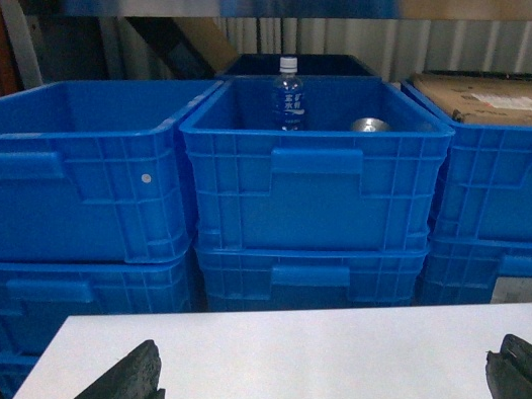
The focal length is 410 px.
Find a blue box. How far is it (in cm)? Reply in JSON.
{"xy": [327, 186], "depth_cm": 48.6}
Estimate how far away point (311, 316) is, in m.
0.50
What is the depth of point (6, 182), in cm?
44.2
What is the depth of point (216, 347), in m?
0.46
